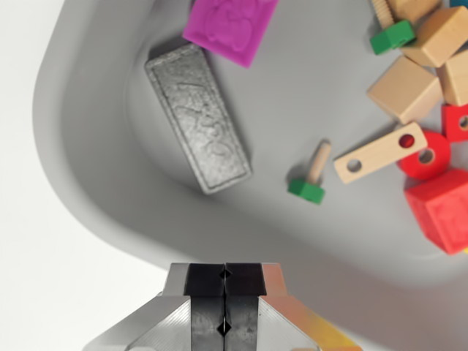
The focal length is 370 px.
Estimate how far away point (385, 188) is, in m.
0.38
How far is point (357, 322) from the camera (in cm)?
31.0
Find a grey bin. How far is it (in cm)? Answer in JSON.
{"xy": [88, 175], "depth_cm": 25.8}
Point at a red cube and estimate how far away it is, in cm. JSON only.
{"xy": [443, 212], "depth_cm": 34.0}
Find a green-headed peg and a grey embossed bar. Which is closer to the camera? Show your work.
Green-headed peg: at (311, 179), depth ≈ 35.2 cm
Grey embossed bar: at (197, 117), depth ≈ 31.8 cm
Depths: 31.8 < 35.2
Closer to the camera: grey embossed bar
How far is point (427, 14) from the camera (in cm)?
32.2
